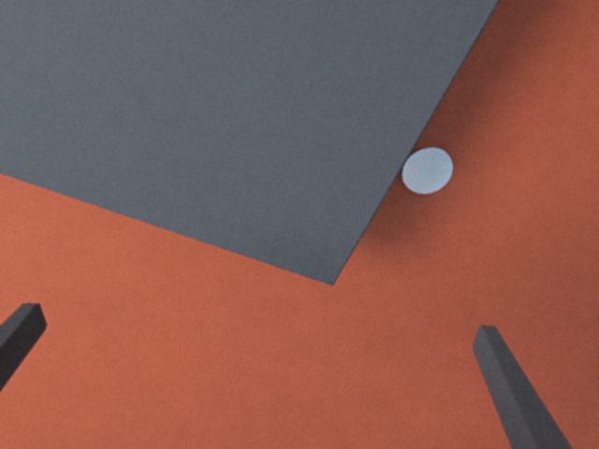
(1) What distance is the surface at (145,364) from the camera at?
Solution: I'd estimate 251 millimeters.
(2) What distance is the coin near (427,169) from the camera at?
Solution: I'd estimate 185 millimeters.
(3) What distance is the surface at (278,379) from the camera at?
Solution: I'd estimate 257 millimeters.
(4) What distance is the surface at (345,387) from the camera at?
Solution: I'd estimate 260 millimeters.
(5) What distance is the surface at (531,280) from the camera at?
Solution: I'd estimate 217 millimeters.
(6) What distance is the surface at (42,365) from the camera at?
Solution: I'd estimate 253 millimeters.
